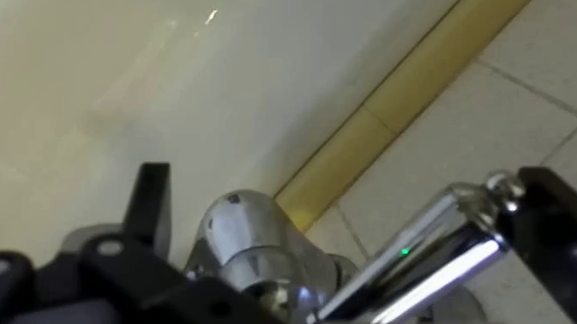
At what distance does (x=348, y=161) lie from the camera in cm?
36.5

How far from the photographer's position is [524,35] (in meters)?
0.33

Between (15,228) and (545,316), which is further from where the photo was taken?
(15,228)

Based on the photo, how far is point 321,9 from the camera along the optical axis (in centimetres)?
40.9

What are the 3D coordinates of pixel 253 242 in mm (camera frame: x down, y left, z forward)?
(25, 11, 201)

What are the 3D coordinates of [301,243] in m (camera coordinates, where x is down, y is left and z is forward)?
(0.027, -0.004, 0.214)

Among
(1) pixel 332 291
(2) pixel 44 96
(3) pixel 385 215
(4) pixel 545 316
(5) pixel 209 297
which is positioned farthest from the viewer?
(2) pixel 44 96

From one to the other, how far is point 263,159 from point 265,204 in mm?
163

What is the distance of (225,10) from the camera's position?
47.2cm

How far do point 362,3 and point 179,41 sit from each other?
0.16 meters

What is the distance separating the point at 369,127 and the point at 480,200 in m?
0.21

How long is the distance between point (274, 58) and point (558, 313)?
24.8cm

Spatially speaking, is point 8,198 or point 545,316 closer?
point 545,316

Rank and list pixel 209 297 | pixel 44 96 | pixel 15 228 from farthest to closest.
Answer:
pixel 15 228 > pixel 44 96 > pixel 209 297

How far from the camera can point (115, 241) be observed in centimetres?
11.5

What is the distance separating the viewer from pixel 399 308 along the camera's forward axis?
0.15m

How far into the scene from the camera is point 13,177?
19.43 inches

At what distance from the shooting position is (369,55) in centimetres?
36.6

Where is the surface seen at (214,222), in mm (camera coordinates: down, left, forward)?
(21, 26, 218)

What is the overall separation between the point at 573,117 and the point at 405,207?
8.6 centimetres

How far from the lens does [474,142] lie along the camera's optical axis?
308mm

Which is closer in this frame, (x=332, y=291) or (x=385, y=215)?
(x=332, y=291)

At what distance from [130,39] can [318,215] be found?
8.30 inches
